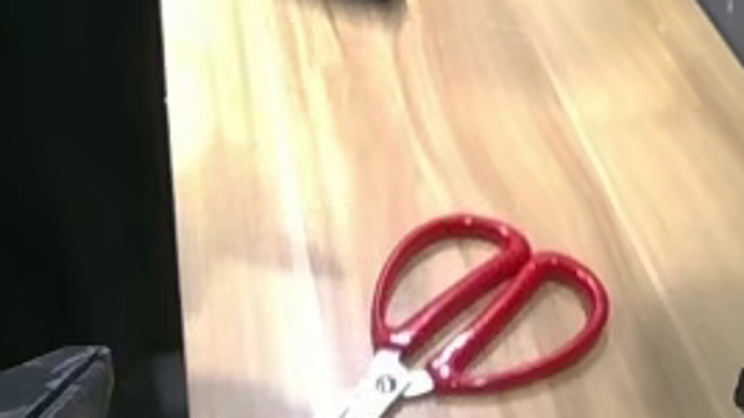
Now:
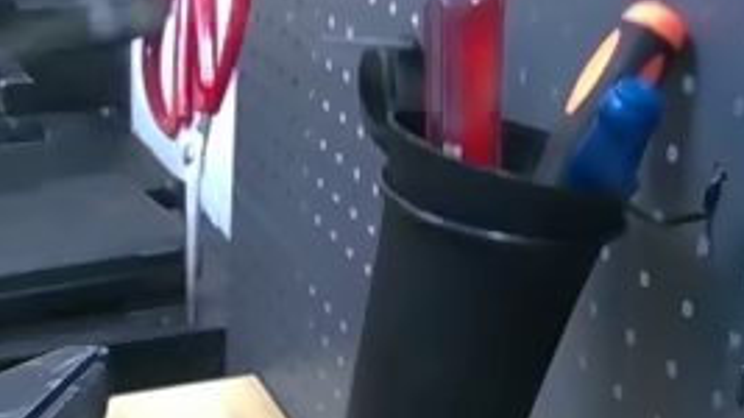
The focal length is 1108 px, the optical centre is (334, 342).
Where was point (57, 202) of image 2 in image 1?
out of view
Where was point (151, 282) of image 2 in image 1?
out of view
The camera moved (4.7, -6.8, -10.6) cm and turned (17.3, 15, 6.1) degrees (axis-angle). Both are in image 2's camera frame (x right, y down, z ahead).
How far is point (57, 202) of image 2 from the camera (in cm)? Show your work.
In image 1: out of view, so can't triangulate
Depth by eye ≈ 123.0 cm
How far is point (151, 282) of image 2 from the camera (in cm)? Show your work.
In image 1: out of view, so can't triangulate
Depth by eye ≈ 113.0 cm
